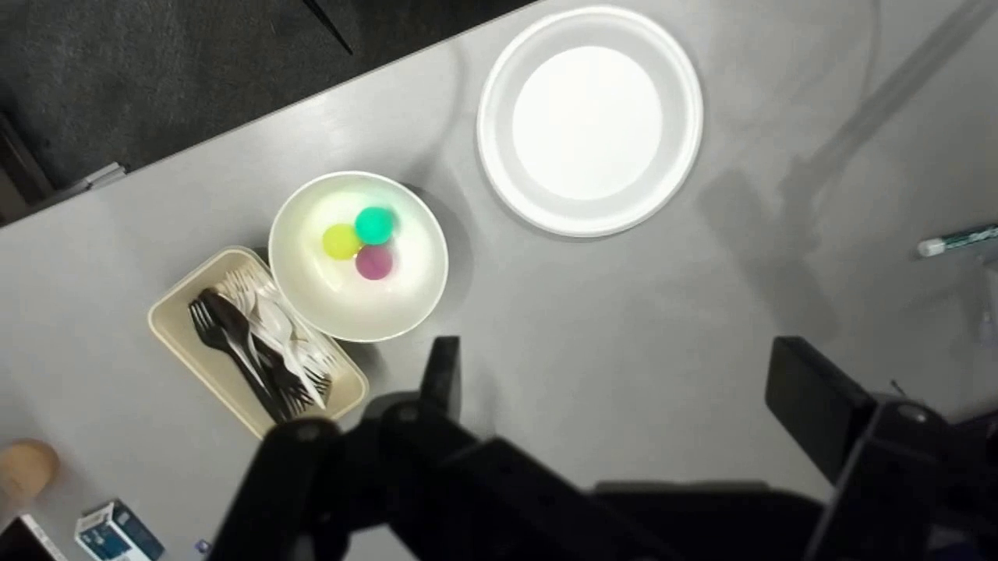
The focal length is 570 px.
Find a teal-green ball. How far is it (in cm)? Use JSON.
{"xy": [374, 227], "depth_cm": 58.5}
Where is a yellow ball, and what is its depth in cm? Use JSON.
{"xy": [341, 241], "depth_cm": 59.5}
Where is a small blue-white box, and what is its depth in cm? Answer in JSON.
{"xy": [118, 531], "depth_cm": 71.5}
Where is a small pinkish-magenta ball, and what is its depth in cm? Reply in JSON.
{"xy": [374, 263], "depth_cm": 59.4}
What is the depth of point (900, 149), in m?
0.599
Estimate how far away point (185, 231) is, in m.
0.634
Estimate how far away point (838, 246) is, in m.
0.630
